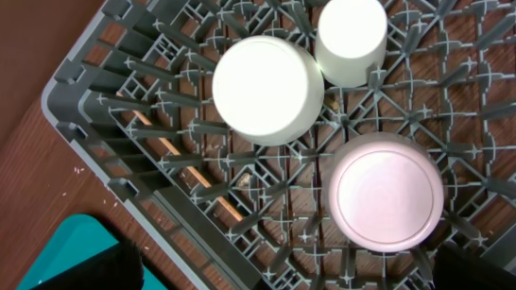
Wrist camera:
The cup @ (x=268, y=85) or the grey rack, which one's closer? The cup
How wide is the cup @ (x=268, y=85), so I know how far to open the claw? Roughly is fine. Around 11 centimeters
